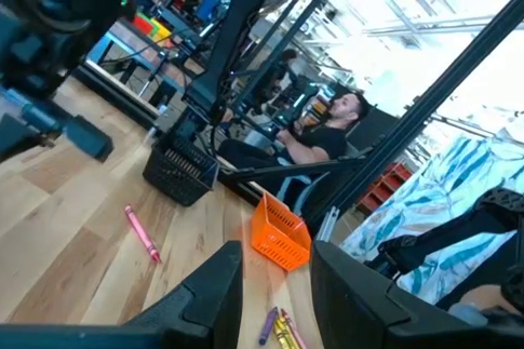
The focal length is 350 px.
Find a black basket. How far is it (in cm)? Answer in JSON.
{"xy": [179, 172], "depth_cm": 52.8}
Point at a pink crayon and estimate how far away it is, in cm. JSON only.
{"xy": [153, 253], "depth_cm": 40.6}
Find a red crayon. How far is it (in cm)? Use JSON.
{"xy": [285, 317], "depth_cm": 48.3}
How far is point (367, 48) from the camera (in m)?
4.155
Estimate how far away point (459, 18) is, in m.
3.570
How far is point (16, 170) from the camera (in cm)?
36.2
